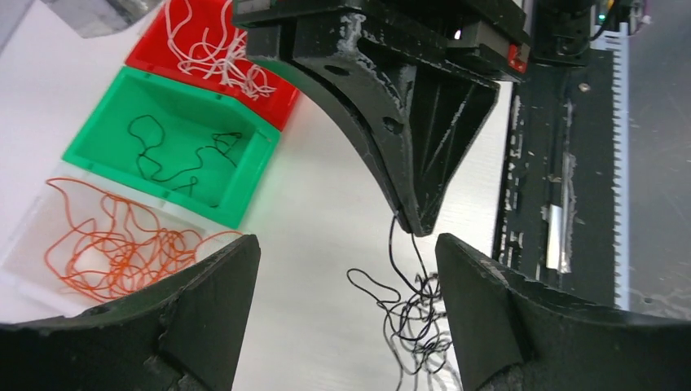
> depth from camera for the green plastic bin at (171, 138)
43.5 cm, roughly.
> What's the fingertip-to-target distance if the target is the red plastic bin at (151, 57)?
Close to 37.8 cm.
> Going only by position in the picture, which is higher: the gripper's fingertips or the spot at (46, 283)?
The gripper's fingertips are higher in the picture.
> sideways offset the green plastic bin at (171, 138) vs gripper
Looks like 21.9 cm left.
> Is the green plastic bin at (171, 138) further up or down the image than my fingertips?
In the image, the green plastic bin at (171, 138) appears further up.
